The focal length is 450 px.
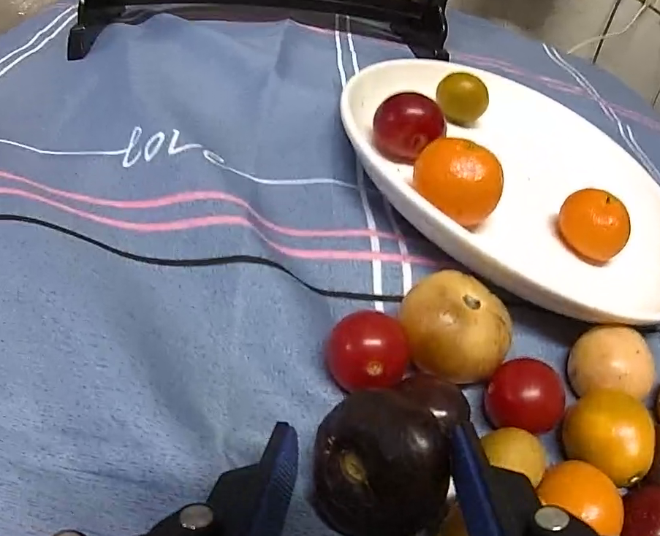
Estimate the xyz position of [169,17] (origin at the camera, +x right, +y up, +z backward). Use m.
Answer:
(-0.162, 0.251, -0.378)

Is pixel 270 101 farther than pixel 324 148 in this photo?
Yes

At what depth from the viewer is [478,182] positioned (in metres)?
0.20

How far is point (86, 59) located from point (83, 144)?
15.0 cm

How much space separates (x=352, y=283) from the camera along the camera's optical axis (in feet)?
0.64

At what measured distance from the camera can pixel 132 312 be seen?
0.16m

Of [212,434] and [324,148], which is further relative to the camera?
[324,148]

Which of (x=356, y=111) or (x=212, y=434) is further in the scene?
(x=356, y=111)

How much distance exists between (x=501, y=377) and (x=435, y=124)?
14.7 centimetres

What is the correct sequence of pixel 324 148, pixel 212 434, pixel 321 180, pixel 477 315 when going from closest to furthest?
1. pixel 212 434
2. pixel 477 315
3. pixel 321 180
4. pixel 324 148

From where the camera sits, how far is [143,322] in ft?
0.52

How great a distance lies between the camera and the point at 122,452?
0.12 m

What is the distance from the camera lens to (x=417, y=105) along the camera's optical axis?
235mm

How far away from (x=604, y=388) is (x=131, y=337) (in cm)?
18.2

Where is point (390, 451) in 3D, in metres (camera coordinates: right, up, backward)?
(0.015, -0.047, -0.108)

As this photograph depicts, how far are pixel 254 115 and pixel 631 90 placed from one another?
0.64 meters

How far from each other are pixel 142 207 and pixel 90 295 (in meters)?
0.06

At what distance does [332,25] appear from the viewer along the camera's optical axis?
0.44 metres

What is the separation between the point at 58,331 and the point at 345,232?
0.13m

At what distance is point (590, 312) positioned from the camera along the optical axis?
0.17 metres

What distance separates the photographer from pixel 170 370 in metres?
0.15

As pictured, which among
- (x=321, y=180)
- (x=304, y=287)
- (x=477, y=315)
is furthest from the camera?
(x=321, y=180)

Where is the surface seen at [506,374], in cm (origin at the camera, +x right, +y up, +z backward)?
(6.5, -3.9, -15.2)
